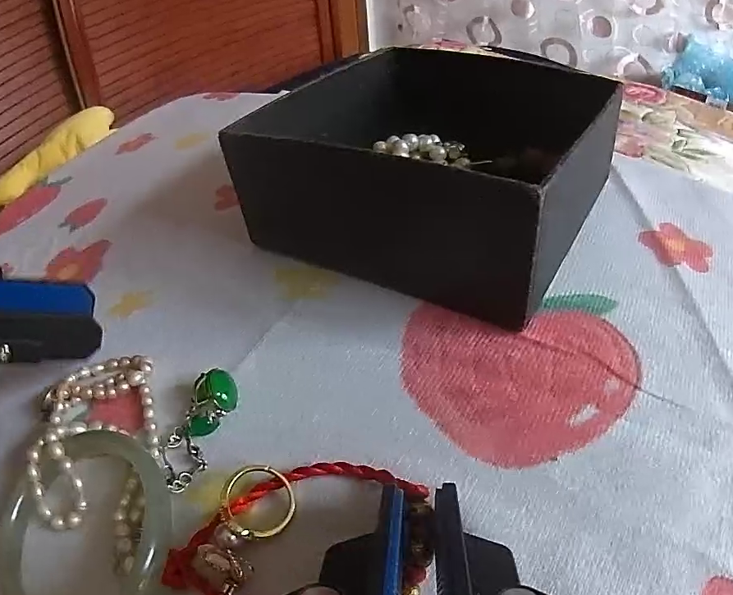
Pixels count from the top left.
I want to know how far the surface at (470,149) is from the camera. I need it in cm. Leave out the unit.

25.5

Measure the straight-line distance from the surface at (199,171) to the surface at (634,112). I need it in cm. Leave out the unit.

108.8

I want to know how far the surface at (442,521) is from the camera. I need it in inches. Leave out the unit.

3.8

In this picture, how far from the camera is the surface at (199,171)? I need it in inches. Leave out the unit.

11.8

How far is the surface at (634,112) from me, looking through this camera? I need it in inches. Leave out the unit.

40.3

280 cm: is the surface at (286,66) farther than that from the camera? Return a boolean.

False

